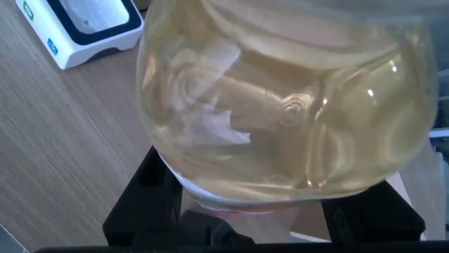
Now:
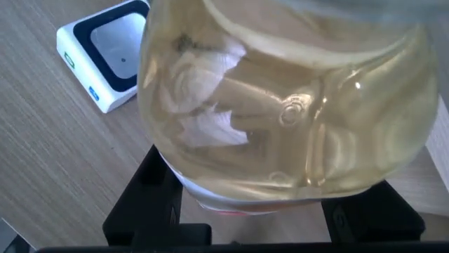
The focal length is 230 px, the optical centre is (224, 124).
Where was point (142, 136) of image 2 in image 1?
[100, 100]
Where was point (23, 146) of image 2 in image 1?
out of view
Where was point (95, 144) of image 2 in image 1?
[50, 99]
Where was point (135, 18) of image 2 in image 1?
out of view
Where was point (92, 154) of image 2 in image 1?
[46, 109]
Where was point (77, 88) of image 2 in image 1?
[35, 42]
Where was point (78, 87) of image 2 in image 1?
[36, 41]
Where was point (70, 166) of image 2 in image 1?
[20, 117]
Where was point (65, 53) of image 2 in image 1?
[24, 3]
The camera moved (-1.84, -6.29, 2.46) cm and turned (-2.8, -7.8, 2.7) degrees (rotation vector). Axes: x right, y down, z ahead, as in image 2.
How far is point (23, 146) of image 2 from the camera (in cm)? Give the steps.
Same point in image 1: out of view, so can't triangulate
Depth ≈ 25.5 cm
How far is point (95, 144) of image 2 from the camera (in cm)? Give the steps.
Same point in image 1: (50, 99)
Lens distortion: small
With the camera's turn undone = (50, 99) rotated by (2.8, 7.8, -2.7) degrees = (93, 97)
Parallax in y = 97 - 144 = -47 px
Pixels from centre = 97 - 124 = -27 px
Depth = (focal length · move down - pixels from centre · move ahead) / parallax = (230 · (-6.29) - (-27) · 2.46) / (-47) = (-1446.7 - (-66.42)) / (-47) = -1380.28 / (-47) = 29.4 cm
